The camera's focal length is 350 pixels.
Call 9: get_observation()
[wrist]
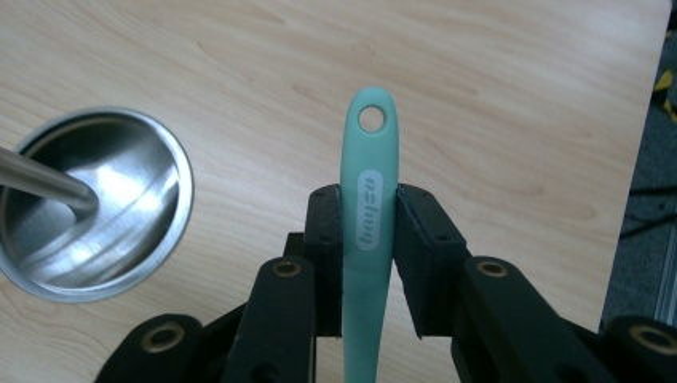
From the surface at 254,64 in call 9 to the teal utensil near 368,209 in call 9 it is 0.235 m.
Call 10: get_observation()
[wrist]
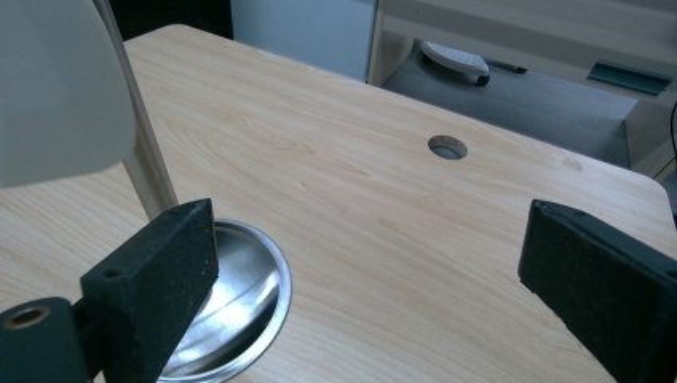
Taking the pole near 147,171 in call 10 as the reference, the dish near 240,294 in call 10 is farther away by 0.099 m.
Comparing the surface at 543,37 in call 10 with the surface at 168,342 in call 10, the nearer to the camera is the surface at 168,342 in call 10.
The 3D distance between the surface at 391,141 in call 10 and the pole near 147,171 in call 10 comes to 0.313 m.
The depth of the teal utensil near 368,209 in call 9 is 0.098 m.
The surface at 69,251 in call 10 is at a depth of 0.295 m.
